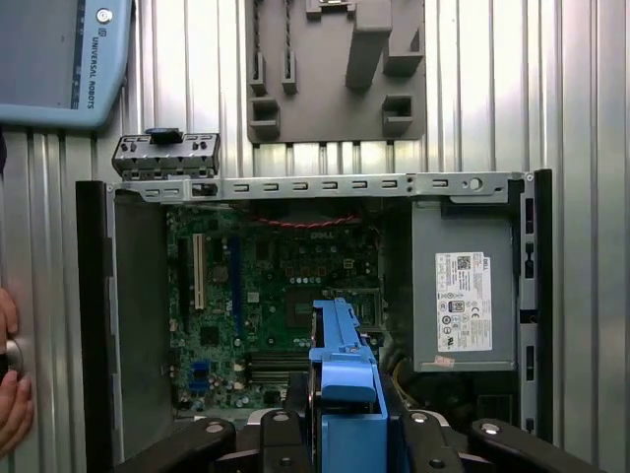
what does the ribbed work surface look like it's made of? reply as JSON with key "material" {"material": "metal"}
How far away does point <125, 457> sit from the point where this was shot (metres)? 0.307 metres.
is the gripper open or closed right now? It looks closed, with the blue part held between its fingers.
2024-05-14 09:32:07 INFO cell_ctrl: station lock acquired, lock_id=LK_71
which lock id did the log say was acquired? The lock id is LK_71.
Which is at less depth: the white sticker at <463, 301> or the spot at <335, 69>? The white sticker.
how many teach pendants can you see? just one
